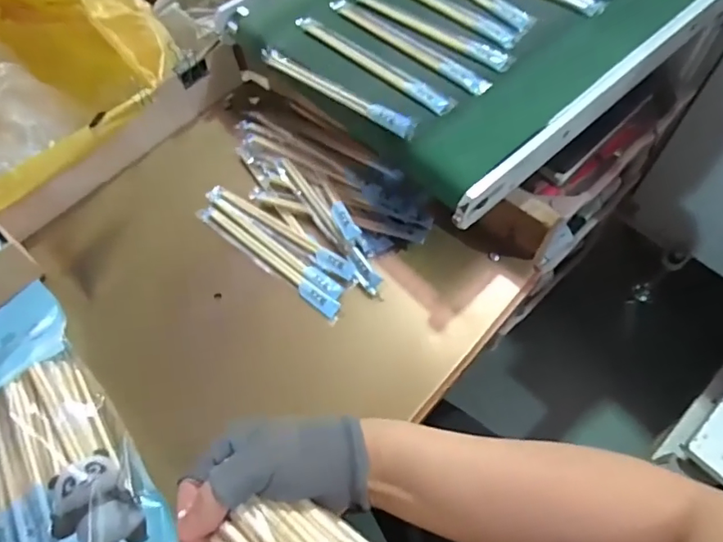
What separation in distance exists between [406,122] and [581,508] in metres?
0.379

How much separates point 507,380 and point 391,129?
23.84 inches

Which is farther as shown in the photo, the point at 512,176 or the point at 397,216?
the point at 397,216

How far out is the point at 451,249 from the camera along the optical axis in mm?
598

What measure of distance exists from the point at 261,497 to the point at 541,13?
0.597m

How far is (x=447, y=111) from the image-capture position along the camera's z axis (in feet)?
1.771

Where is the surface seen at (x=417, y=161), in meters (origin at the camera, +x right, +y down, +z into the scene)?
(0.057, -0.112, 0.529)

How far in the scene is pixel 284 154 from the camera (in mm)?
639

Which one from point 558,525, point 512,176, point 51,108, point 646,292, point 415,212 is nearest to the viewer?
point 558,525

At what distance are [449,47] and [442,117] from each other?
0.111m

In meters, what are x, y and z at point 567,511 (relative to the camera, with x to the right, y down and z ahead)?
(0.116, 0.135, 0.290)

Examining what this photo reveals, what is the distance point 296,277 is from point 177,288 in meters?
0.133

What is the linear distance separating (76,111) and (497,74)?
2.051 ft

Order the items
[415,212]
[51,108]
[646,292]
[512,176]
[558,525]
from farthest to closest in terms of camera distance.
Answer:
[646,292], [51,108], [415,212], [512,176], [558,525]

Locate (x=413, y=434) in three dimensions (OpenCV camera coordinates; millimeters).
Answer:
(32, 101, 320)

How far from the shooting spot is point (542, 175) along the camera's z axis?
658 millimetres

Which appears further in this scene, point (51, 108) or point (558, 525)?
point (51, 108)

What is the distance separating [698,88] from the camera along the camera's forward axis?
0.777 meters

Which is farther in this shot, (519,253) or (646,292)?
(646,292)

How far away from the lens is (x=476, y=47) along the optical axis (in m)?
0.584

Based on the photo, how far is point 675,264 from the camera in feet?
3.333

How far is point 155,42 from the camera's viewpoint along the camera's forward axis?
2.361 ft

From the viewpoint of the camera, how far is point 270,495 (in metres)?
0.311
